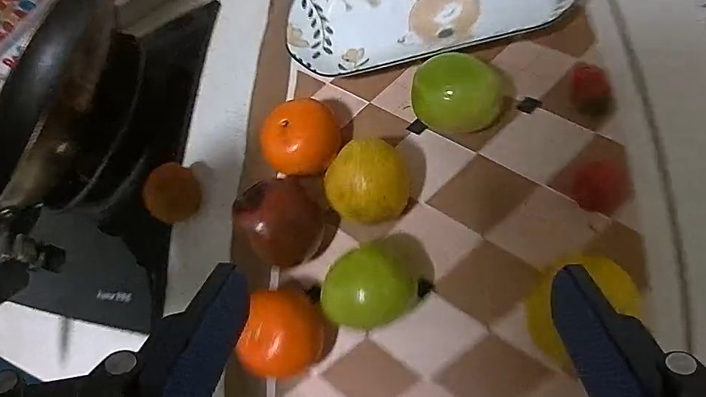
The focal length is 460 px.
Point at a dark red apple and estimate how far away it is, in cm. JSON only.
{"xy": [279, 223], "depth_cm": 30.0}
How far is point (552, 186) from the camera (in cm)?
28.8
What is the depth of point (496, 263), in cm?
28.3
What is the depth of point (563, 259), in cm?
26.6
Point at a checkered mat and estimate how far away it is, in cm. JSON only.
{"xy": [476, 384], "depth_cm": 25.6}
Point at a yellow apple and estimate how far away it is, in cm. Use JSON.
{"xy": [367, 180], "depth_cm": 29.5}
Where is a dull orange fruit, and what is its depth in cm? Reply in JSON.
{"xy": [173, 193], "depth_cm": 38.0}
